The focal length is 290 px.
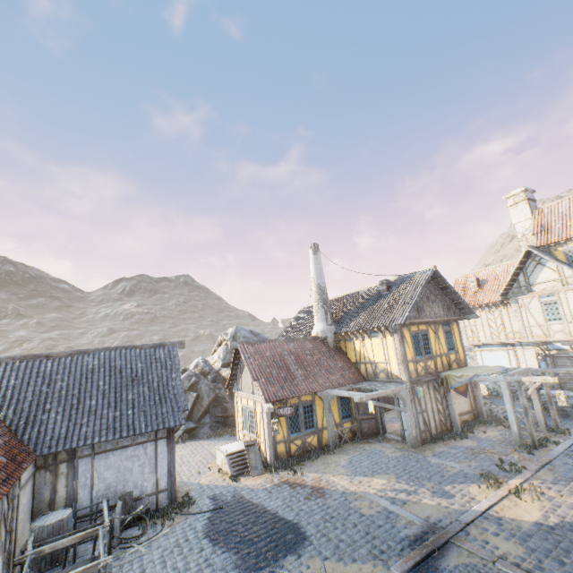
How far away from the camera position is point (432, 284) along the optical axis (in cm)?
1695

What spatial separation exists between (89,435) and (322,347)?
1221 centimetres

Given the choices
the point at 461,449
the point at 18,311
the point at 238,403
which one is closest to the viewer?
the point at 461,449

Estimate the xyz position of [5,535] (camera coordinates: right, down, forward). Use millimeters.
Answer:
(-6410, 5694, 6543)

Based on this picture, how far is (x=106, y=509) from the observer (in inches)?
343

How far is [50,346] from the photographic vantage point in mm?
58594

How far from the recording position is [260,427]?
45.6 ft

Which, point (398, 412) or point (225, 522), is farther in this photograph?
point (398, 412)

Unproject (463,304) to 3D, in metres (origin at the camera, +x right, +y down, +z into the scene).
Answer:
(10.66, 1.11, 17.27)

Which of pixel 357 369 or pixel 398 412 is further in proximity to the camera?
pixel 357 369

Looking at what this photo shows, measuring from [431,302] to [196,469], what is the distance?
1519 cm

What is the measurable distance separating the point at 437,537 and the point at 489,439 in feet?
28.2

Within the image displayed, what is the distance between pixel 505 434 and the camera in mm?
14156

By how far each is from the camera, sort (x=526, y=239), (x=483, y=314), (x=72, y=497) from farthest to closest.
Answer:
(x=483, y=314), (x=526, y=239), (x=72, y=497)

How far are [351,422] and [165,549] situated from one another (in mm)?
10358

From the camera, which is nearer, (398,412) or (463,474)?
(463,474)

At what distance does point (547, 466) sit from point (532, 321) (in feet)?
35.9

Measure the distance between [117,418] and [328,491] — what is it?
8.00m

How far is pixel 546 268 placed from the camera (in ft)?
59.3

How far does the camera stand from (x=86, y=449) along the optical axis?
975cm

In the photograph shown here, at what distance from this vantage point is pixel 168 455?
1088 cm

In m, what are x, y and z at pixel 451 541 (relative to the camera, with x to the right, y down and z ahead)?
(4.29, 6.62, 7.45)

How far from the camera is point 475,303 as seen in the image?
73.7ft
